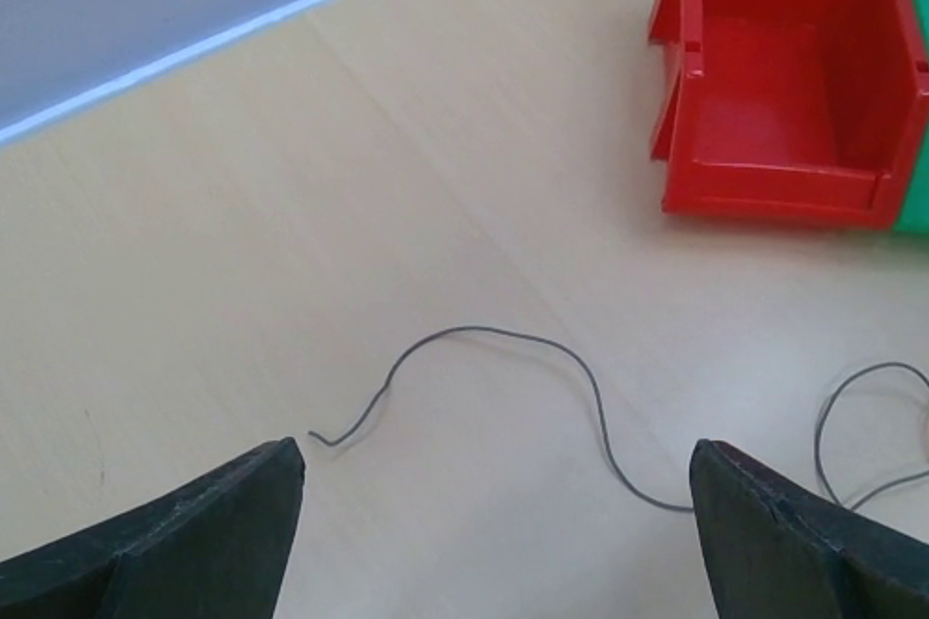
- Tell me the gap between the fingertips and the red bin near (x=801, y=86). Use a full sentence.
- Right now, the red bin is 15.0 in from the gripper tips.
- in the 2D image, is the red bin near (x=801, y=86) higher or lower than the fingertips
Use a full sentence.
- The red bin near (x=801, y=86) is higher in the 2D image.
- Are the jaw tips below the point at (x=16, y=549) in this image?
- No.
